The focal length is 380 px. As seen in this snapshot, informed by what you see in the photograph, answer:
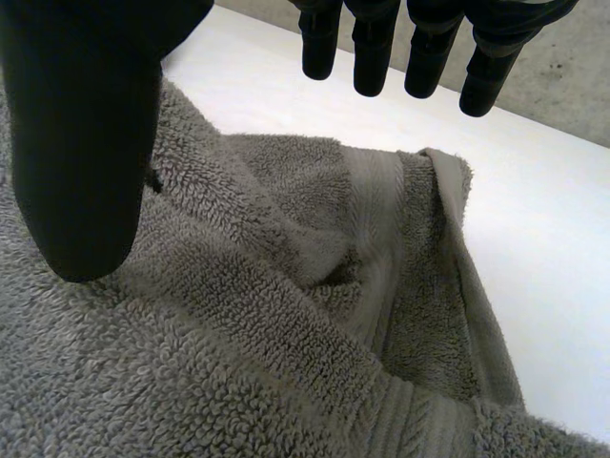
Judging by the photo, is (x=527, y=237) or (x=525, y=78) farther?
(x=525, y=78)

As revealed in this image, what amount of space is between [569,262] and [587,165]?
0.24m

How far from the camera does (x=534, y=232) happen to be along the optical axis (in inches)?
11.94

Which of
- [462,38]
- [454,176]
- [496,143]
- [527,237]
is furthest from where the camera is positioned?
[462,38]

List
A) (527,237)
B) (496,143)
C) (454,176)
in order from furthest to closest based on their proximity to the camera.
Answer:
1. (496,143)
2. (527,237)
3. (454,176)

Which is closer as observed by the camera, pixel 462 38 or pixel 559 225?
pixel 559 225

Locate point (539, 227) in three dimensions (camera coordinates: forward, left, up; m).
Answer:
(0.310, -0.199, -0.001)

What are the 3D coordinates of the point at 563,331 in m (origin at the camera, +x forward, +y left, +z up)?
(0.222, -0.157, -0.063)

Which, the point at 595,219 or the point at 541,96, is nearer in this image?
the point at 595,219

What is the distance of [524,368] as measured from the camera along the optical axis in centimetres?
19.6

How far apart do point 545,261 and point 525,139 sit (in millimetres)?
264

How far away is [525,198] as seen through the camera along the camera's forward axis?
0.35 meters

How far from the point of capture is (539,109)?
1.814ft

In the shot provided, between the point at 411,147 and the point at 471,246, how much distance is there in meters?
0.16

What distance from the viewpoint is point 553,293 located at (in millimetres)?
248

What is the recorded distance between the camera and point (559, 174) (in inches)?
15.96

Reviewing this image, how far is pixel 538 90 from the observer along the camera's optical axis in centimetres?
54.5

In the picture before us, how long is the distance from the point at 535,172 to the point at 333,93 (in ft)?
0.82

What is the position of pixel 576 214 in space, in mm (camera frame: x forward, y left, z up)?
(340, -251, 11)

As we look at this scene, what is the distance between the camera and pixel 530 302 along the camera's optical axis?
237 millimetres

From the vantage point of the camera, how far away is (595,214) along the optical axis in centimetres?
34.7

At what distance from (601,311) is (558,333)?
0.161 feet

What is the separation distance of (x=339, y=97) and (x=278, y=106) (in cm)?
9.1
